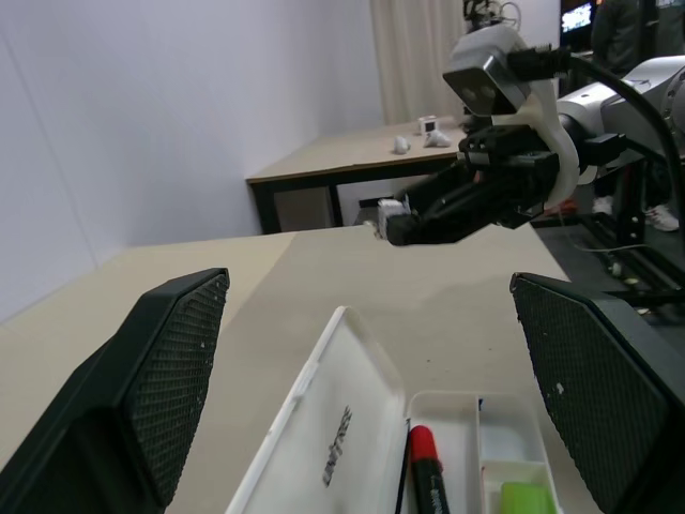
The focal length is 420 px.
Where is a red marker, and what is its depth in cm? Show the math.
Location: (426, 468)
Edges: (412, 472), (441, 468)
Apparent size = √((441 − 412)² + (472 − 468)²) = 29 px
True size ≈ 1.7 cm
Distance = focal length × true size ÷ apparent size = 420 × 1.7 ÷ 29 = 24.6 cm
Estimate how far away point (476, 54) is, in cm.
22.5
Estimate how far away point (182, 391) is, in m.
0.075
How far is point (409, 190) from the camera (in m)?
0.287
